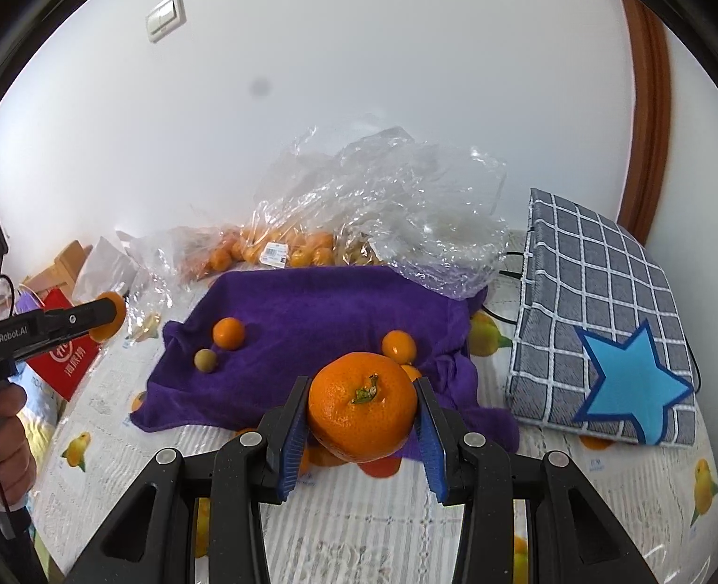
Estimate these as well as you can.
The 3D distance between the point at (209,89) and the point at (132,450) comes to 55cm.
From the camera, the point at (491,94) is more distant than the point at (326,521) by 16cm.
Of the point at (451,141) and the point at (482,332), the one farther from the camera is the point at (451,141).
